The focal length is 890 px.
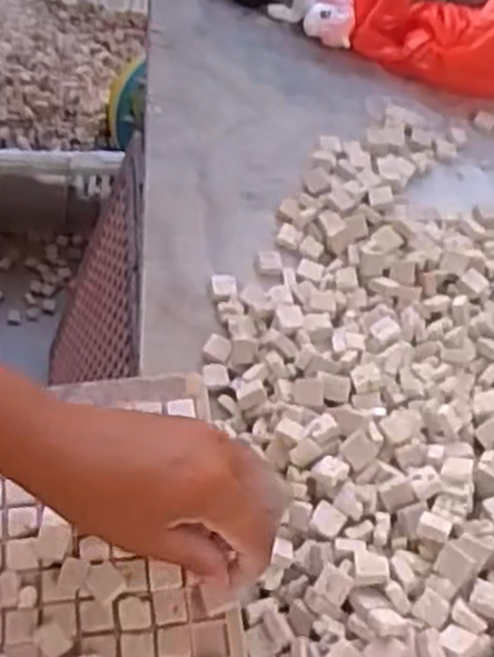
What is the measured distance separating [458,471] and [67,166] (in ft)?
2.508

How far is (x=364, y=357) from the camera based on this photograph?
52.0 cm

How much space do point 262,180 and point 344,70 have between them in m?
0.158

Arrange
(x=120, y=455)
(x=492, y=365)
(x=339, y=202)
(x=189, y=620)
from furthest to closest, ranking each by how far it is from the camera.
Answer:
(x=339, y=202)
(x=492, y=365)
(x=189, y=620)
(x=120, y=455)

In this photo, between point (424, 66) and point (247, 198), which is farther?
point (424, 66)

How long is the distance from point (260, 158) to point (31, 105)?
23.15 inches

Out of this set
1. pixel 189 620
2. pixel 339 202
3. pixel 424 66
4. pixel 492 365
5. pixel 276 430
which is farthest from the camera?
pixel 424 66

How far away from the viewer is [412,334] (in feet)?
1.826

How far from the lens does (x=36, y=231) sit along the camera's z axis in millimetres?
1175

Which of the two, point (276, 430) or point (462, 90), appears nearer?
point (276, 430)

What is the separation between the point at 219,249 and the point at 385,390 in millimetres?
151

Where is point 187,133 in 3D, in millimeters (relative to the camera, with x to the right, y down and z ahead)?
(-43, -140, 643)

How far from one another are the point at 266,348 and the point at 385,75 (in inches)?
12.46

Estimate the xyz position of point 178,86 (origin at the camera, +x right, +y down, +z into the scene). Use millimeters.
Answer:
(-52, -182, 670)

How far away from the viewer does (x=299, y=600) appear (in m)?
0.431

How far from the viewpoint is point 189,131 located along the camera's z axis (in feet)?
2.117

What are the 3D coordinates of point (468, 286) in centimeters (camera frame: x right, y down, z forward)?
(14.4, -2.7, 58.8)

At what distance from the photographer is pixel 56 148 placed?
1.118m

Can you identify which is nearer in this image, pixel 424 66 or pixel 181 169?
pixel 181 169

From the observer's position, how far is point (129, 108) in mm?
1136

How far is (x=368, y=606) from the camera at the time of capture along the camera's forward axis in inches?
16.49

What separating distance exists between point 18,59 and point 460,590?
3.112 ft

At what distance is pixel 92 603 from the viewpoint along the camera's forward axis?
1.365 feet
